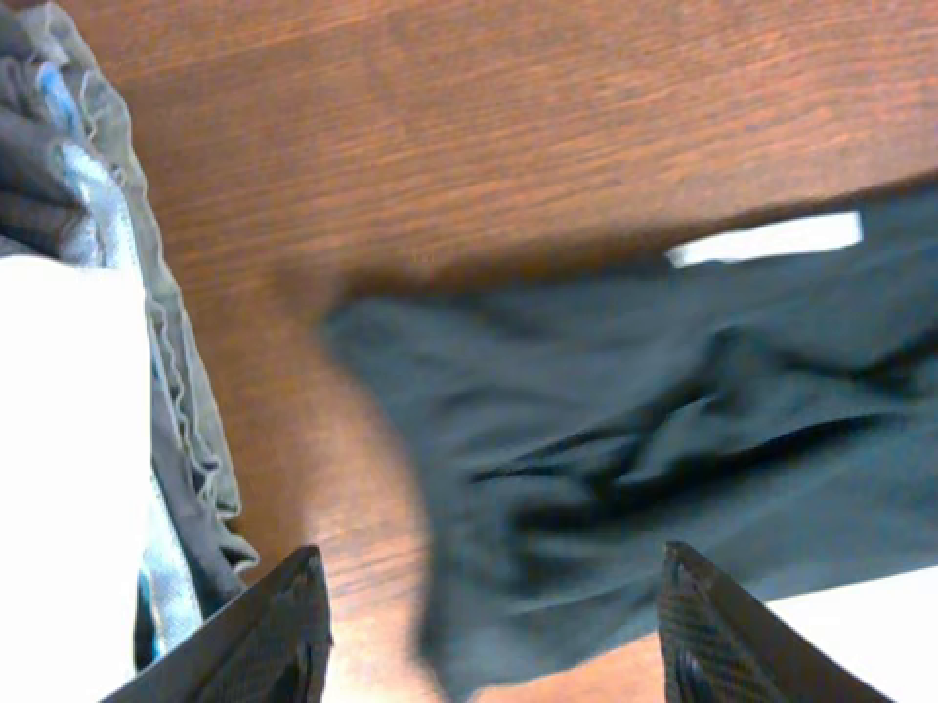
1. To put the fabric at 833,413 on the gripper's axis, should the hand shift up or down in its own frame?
Down.
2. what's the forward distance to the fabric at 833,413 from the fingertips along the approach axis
205 mm.
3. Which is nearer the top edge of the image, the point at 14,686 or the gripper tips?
The gripper tips.
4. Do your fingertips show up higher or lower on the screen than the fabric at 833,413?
Lower.
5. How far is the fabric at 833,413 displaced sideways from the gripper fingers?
170 mm right.
